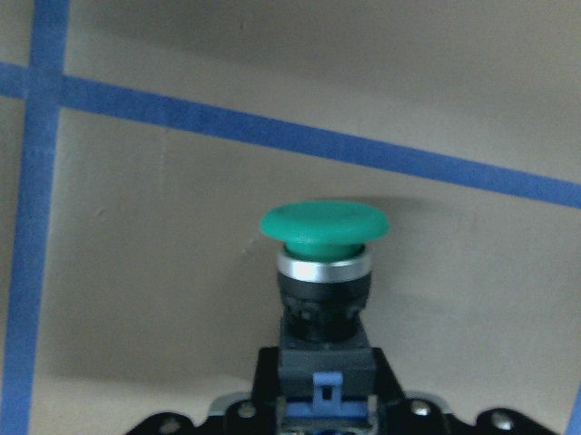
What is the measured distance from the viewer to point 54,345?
0.145 meters

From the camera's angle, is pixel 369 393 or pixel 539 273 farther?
pixel 539 273

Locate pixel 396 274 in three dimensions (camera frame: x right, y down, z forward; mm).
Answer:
(40, 23, 165)

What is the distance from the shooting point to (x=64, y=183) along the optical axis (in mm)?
137

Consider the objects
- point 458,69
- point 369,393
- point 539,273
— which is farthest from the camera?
point 539,273

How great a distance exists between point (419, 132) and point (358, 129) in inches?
0.96

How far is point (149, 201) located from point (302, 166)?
0.055 metres

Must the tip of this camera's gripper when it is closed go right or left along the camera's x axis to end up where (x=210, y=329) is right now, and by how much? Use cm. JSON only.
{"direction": "left", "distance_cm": 4.3}

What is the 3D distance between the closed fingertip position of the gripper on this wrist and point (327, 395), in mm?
32

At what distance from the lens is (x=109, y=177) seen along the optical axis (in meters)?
0.140

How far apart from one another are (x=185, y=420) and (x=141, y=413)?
61 millimetres

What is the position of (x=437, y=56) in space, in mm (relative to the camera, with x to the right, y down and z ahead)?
(52, -59, 154)

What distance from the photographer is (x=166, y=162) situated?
0.467ft

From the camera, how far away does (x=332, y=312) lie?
130 mm

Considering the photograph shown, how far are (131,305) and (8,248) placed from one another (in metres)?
0.043

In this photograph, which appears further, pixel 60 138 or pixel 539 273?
pixel 539 273

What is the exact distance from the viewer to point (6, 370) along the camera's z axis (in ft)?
0.471

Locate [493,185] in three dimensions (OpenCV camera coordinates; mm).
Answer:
(79, -13, 167)

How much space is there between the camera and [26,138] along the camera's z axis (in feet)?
0.436

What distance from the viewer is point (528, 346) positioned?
183 mm

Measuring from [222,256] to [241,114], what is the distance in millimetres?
50

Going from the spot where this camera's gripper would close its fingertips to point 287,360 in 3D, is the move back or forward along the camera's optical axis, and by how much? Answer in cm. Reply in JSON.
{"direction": "back", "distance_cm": 3.2}

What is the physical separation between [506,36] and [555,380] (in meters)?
0.151

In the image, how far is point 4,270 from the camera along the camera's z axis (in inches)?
5.44

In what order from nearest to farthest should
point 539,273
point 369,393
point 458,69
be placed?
1. point 369,393
2. point 458,69
3. point 539,273

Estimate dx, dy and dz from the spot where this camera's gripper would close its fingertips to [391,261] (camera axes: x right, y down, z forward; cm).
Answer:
(2.6, -4.1, 0.4)

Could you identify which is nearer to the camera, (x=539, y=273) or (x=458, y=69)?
(x=458, y=69)
